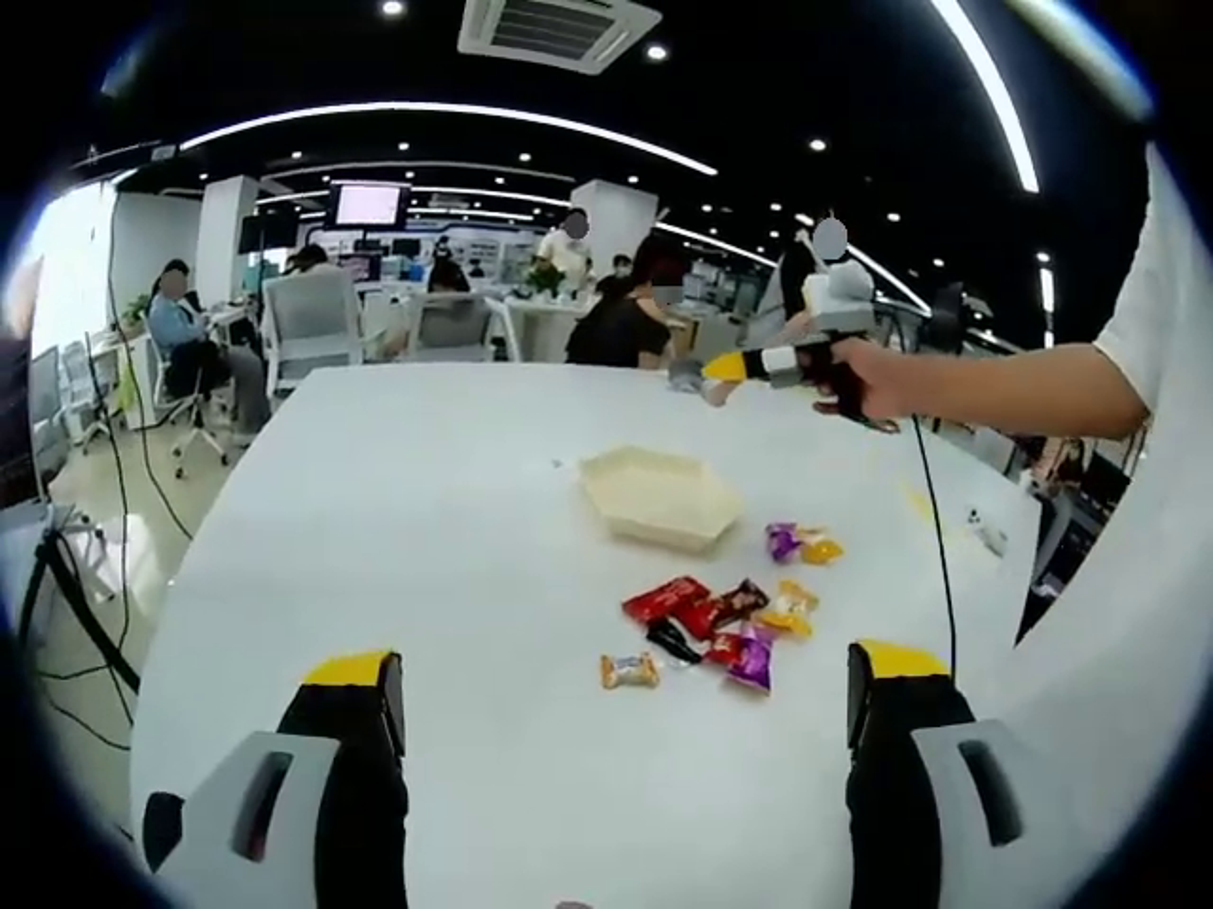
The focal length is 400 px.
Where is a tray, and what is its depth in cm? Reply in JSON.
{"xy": [654, 497], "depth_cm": 51.5}
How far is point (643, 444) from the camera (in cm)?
68.4
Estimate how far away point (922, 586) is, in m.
0.419
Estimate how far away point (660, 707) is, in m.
0.251
